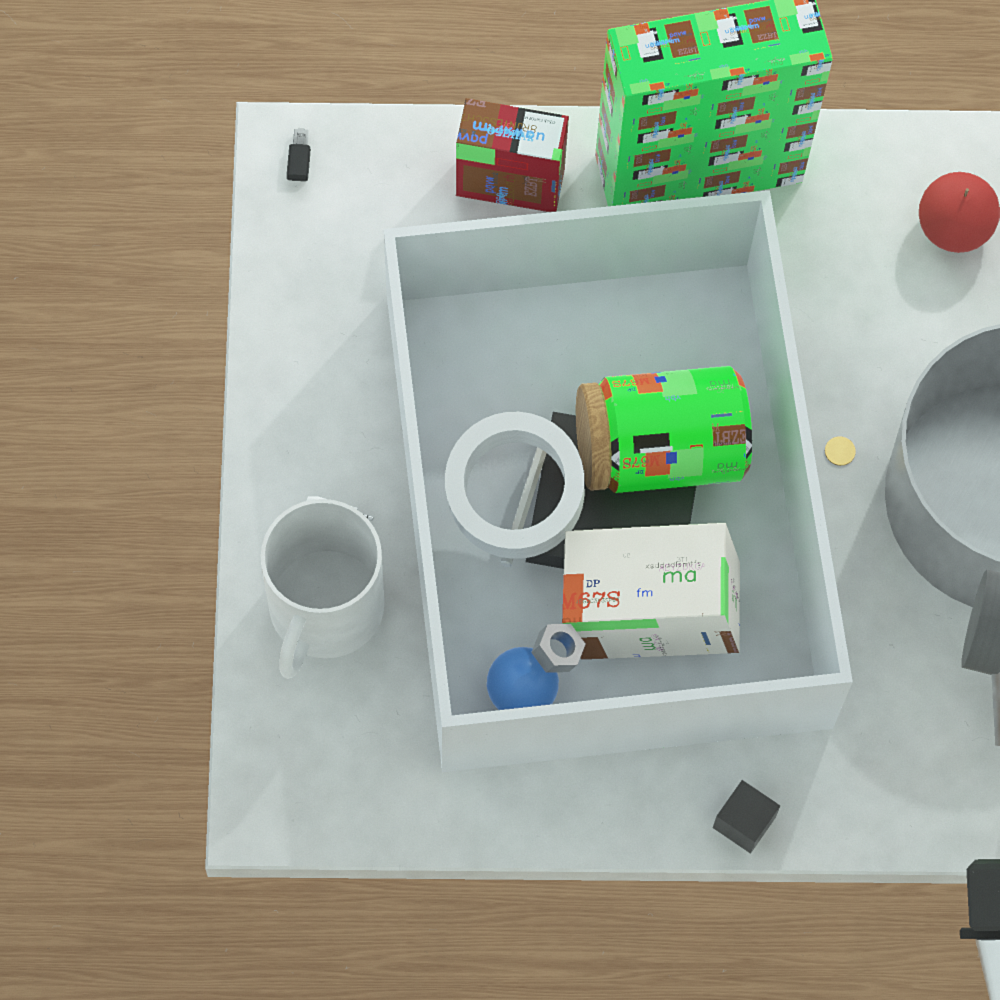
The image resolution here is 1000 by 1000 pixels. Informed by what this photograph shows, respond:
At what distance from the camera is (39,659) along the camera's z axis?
3.219 meters

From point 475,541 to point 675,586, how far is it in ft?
0.520

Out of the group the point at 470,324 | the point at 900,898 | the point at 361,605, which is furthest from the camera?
the point at 900,898

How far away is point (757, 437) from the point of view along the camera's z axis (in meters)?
2.371

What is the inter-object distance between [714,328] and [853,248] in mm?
136

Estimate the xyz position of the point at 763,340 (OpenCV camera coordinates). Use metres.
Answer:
(0.209, -0.127, 2.379)

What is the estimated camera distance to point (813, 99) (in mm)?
2318

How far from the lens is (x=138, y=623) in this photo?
3.235m

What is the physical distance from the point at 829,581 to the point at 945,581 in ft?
0.472

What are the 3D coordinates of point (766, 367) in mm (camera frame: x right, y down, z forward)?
(211, -105, 2379)

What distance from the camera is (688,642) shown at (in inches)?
88.49

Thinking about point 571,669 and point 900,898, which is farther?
point 900,898

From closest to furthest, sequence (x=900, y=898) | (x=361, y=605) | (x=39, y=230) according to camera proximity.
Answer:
(x=361, y=605), (x=900, y=898), (x=39, y=230)

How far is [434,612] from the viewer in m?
2.191

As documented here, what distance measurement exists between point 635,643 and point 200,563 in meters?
1.095

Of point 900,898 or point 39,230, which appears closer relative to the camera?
point 900,898

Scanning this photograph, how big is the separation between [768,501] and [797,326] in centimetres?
15.4

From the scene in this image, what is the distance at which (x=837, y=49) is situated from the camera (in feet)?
11.482

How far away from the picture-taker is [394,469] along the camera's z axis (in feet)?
7.741

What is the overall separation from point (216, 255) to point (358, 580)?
1.143 metres

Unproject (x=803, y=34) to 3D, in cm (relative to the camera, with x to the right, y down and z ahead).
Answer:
(23.0, -35.2, 226.8)

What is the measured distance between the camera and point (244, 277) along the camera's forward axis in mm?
2416
